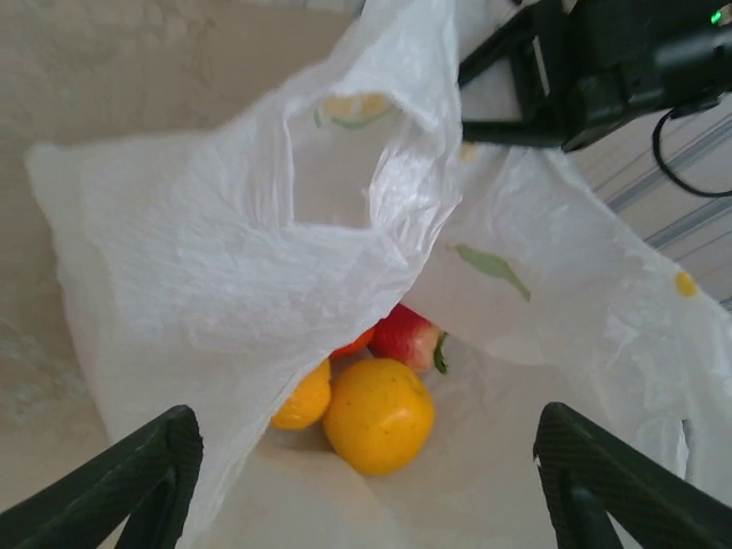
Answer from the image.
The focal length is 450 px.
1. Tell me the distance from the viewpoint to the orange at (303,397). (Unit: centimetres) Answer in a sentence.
The estimated depth of the orange at (303,397) from the camera is 28.6 cm.
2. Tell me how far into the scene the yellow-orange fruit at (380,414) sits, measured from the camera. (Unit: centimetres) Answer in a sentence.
Looking through the camera, the yellow-orange fruit at (380,414) is about 28.8 cm away.
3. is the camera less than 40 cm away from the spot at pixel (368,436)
Yes.
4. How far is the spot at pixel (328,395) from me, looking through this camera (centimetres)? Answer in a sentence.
The camera sees the spot at pixel (328,395) at a depth of 30.2 cm.
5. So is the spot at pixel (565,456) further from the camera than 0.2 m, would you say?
No.
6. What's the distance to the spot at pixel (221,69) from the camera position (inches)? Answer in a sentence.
The camera is separated from the spot at pixel (221,69) by 19.4 in.
